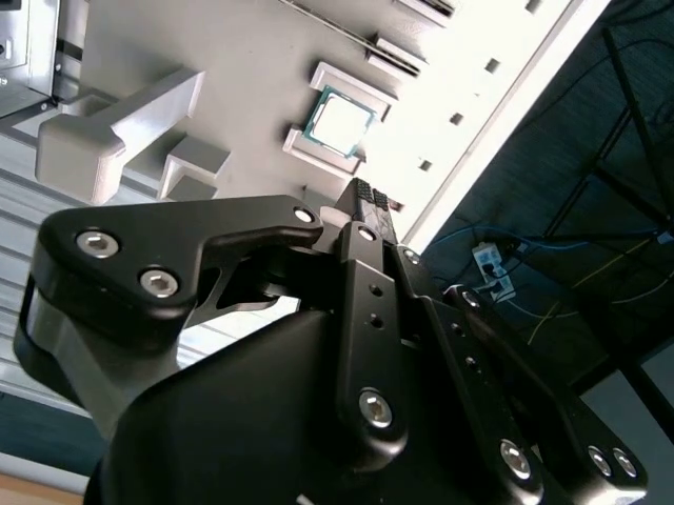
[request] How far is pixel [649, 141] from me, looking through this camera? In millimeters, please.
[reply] Roughly 915 millimeters.
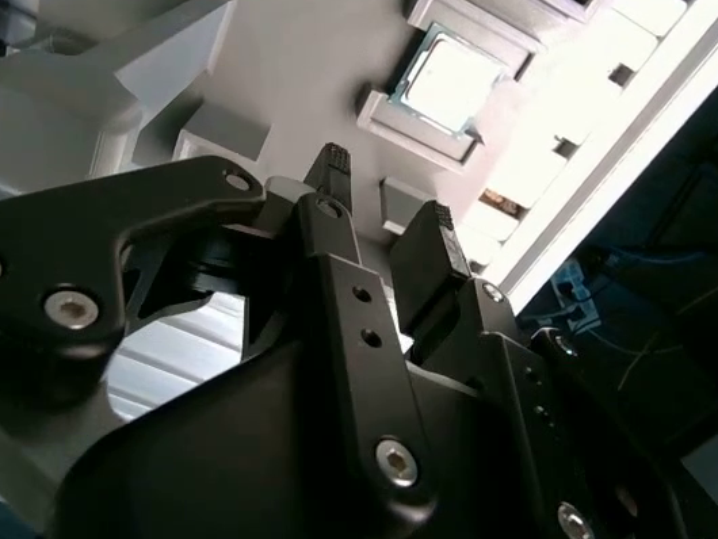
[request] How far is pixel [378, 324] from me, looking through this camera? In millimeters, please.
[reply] Roughly 90 millimeters.
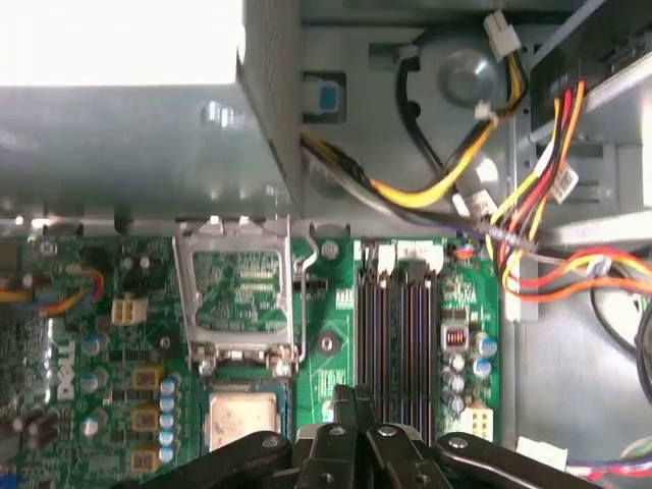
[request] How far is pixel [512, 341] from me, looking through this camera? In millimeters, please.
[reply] Roughly 197 millimeters.
